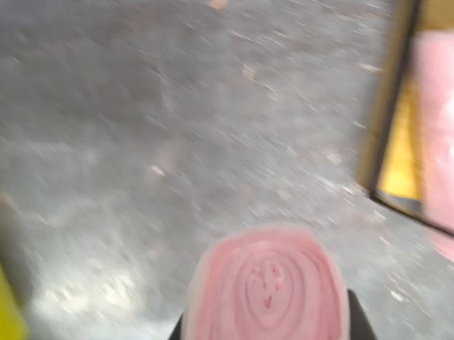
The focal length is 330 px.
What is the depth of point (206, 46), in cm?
17.8
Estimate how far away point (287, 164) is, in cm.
20.8
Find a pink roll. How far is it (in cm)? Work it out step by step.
Pixel: (265, 322)
Endpoints: (182, 327), (349, 327)
Span in the image = 349 - 182 = 167 px
True span ≈ 3.5 cm
Depth = focal length × true span / span in the image = 330 × 3.5 / 167 = 6.9 cm
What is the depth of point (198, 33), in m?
0.176
